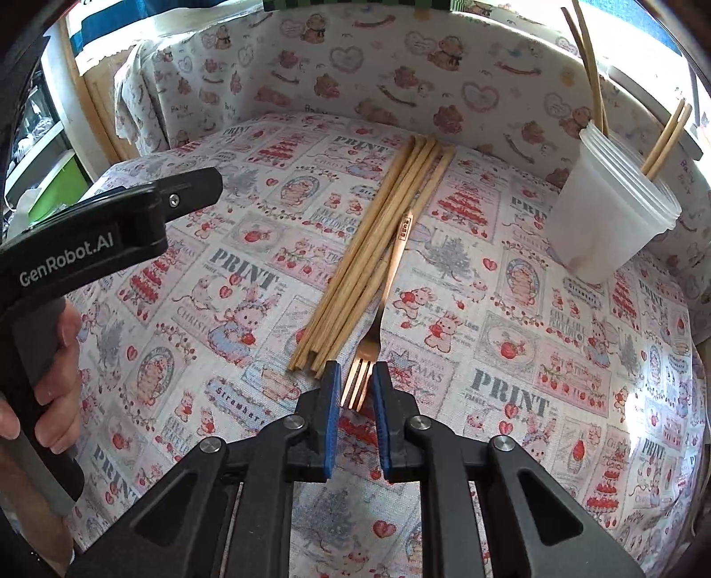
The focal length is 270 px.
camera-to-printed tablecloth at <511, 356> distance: 13.5 centimetres
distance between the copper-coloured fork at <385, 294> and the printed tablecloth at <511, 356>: 8.2 centimetres
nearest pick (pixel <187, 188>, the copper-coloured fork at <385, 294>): pixel <187, 188>
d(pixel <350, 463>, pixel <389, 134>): 27.9 centimetres
